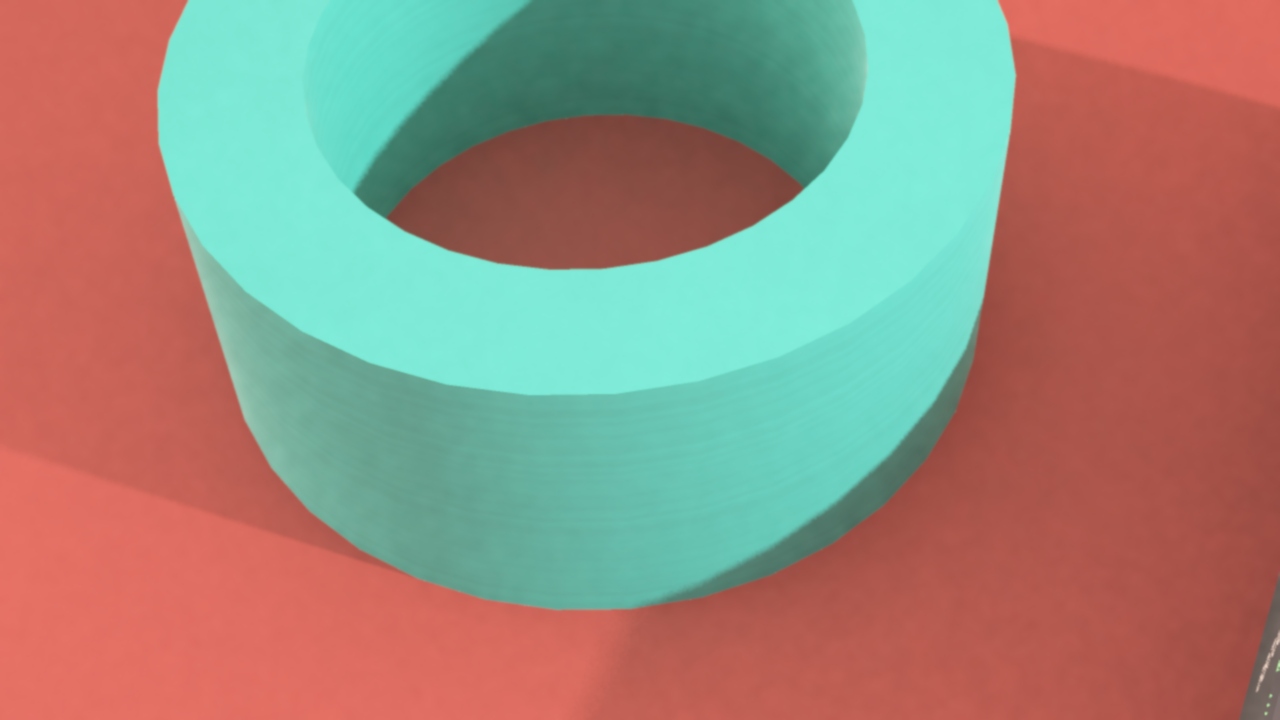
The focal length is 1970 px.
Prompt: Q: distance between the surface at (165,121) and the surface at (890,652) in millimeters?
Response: About 119 mm apart.

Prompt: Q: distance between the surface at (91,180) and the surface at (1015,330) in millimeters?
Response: About 150 mm apart.

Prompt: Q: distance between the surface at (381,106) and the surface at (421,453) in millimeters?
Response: About 74 mm apart.

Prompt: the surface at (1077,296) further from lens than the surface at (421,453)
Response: yes

